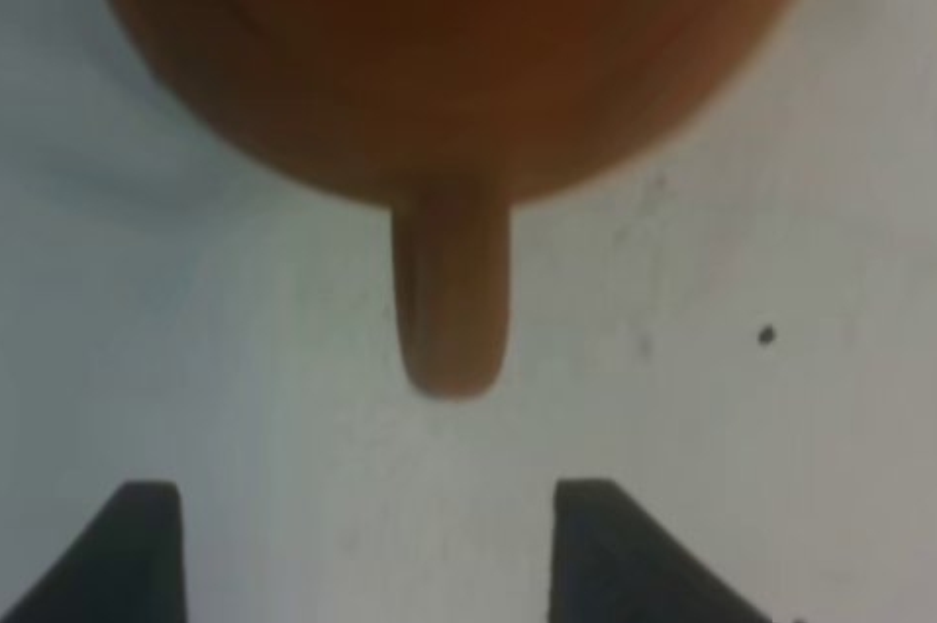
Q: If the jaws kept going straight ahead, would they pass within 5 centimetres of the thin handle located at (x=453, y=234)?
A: Yes
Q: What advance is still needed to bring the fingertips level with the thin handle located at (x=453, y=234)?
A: The thin handle located at (x=453, y=234) is 2.6 centimetres ahead.
